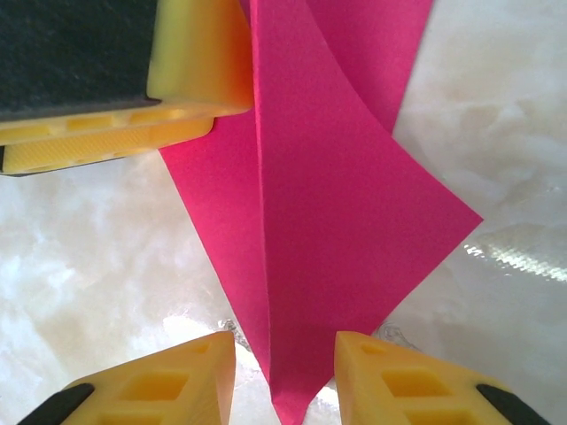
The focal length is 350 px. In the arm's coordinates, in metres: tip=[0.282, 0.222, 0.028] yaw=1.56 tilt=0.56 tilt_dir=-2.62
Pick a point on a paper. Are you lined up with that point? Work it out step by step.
Paper: pixel (320, 220)
Spot straight below the gripper: (300, 330)
Error right in the image ≈ 0.007 m
Error up in the image ≈ 0.035 m
Image right, in the arm's axes = (cos(yaw), sin(yaw)) = (cos(1.56), sin(1.56)) = (0.011, 1.000)
Image up, in the arm's axes = (-sin(yaw), cos(yaw)) = (-1.000, 0.011)
Move = error right × image right + error up × image up = 0.007 × (0.011, 1.000) + 0.035 × (-1.000, 0.011) = (-0.035, 0.007) m
Target = tip + move = (0.282, 0.222) + (-0.035, 0.007) = (0.247, 0.229) m
Distance to move = √((-0.035)² + 0.007²) = 0.036 m
Lined up (within 0.02 m)? 0.036 ≥ 0.02, so no
